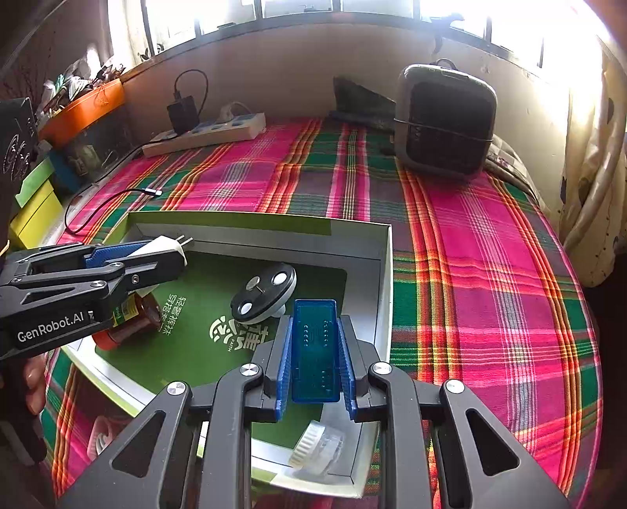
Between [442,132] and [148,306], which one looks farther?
[442,132]

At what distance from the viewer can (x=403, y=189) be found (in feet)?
0.766

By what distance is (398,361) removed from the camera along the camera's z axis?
12.7 centimetres

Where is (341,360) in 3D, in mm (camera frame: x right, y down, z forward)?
(12, 39, 92)

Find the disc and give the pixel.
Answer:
(263, 298)

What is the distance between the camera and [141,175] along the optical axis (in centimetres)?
32.2

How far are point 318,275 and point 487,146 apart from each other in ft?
0.792

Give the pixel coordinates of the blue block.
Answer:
[316, 349]

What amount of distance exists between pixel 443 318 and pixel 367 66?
0.407 m

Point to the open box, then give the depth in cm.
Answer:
[386,274], 13.1 cm

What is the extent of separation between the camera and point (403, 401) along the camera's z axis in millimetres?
60

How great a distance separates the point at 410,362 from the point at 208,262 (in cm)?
16.2

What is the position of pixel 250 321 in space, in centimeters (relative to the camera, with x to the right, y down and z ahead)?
(-3.4, 3.3, 12.9)

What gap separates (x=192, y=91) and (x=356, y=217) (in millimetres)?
463

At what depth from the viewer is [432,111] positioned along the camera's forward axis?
192 mm

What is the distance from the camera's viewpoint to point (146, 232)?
20.3 cm

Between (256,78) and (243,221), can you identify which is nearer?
(243,221)

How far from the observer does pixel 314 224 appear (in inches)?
6.10

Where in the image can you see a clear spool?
(318,450)

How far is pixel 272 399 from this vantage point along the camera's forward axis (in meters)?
0.067

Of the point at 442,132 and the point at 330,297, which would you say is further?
the point at 442,132
